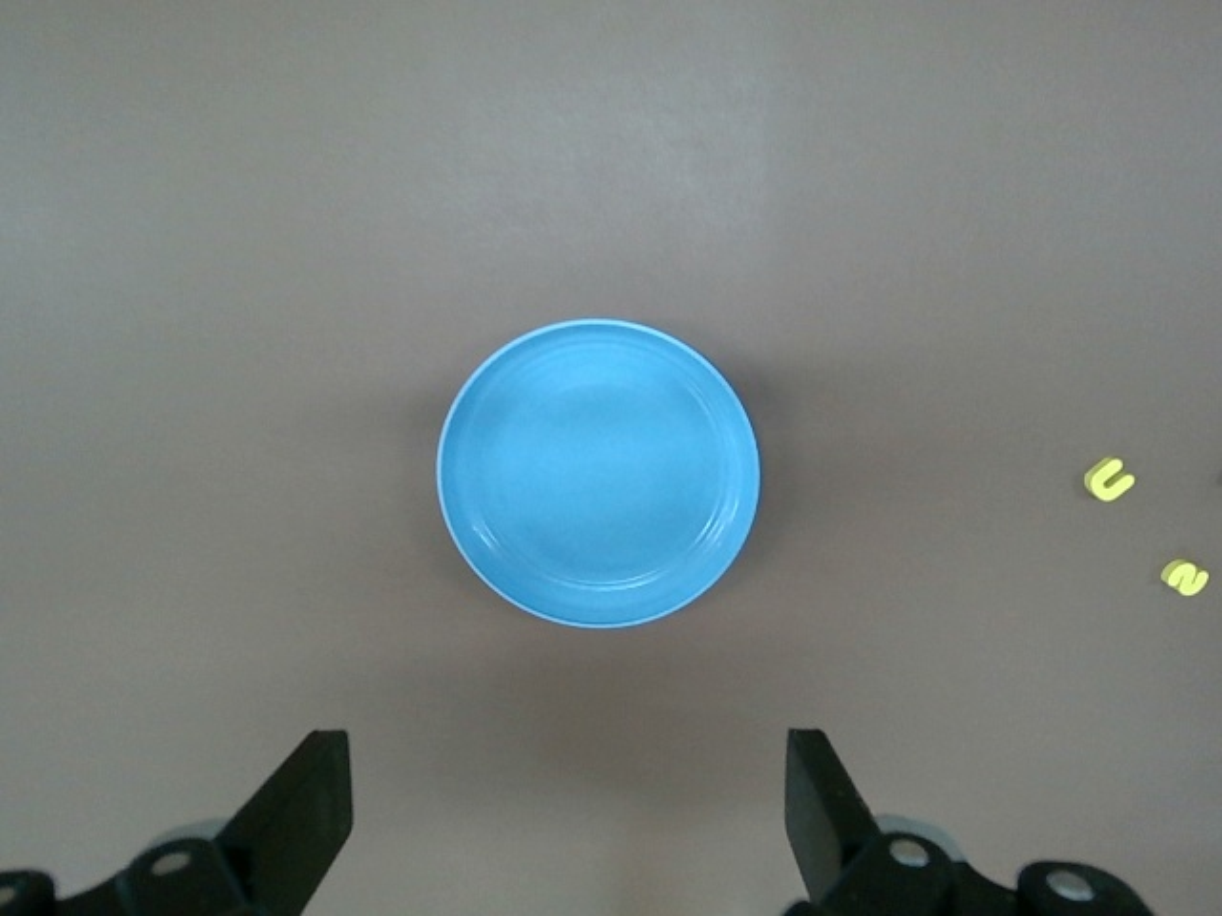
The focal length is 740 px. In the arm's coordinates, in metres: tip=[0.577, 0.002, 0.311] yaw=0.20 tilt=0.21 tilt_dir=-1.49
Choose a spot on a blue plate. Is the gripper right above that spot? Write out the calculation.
Blue plate: pixel (600, 458)
Where the gripper would land: (612, 418)
Offset right in the picture ≈ -0.008 m
Offset up in the picture ≈ -0.026 m
Picture right, in the arm's axes = (cos(yaw), sin(yaw)) = (cos(0.20), sin(0.20)) = (0.980, 0.199)
Picture up, in the arm's axes = (-sin(yaw), cos(yaw)) = (-0.199, 0.980)
Move = offset right × picture right + offset up × picture up = -0.008 × (0.980, 0.199) + (-0.026) × (-0.199, 0.980) = (-0.003, -0.027) m
New position = tip + move = (0.577, 0.002) + (-0.003, -0.027) = (0.574, -0.025) m
Distance to move = √((-0.003)² + (-0.027)²) = 0.027 m
Lined up (within 0.02 m)? 0.027 ≥ 0.02, so no
